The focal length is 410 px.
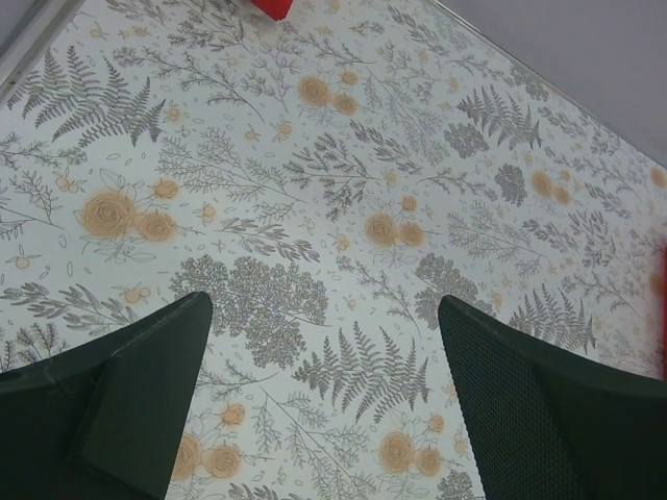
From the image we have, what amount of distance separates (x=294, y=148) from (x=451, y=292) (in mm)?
249

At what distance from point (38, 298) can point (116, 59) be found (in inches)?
9.50

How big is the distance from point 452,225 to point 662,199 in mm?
463

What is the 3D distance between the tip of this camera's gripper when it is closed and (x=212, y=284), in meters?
0.261

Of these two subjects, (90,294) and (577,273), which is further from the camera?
(577,273)

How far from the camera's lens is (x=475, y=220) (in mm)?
529

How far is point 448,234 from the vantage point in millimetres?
506

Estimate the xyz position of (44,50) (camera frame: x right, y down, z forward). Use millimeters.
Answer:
(-264, -191, 379)

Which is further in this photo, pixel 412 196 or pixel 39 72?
pixel 412 196

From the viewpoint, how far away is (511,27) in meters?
0.622

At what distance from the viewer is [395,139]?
509 millimetres

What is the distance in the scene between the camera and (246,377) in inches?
14.99

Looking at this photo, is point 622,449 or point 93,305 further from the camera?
point 93,305

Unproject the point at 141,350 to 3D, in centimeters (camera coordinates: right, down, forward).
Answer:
(-4.3, 2.3, 9.5)

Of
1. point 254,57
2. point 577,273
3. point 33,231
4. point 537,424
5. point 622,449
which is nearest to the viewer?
point 622,449

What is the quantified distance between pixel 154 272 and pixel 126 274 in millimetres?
23

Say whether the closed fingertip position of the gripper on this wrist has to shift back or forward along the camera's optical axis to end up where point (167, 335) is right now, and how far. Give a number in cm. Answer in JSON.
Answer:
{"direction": "back", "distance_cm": 3.8}

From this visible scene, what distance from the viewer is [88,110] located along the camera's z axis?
1.251 feet

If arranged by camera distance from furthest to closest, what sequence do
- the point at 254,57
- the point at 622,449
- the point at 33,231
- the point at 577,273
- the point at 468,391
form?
the point at 577,273 → the point at 254,57 → the point at 33,231 → the point at 468,391 → the point at 622,449

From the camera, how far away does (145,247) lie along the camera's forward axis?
37.3cm

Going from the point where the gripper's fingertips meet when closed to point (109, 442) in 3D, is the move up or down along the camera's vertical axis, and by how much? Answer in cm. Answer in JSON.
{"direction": "down", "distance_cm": 2.0}

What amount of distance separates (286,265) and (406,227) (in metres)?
0.158

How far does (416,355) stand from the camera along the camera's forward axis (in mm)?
452

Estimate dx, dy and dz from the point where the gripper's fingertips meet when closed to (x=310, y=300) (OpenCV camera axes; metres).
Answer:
(-0.014, 0.030, 0.271)

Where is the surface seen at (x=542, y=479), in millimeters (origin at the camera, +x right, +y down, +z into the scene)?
(42, 44, 78)

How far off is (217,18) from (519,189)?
446 mm

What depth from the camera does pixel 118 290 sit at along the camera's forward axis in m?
0.357
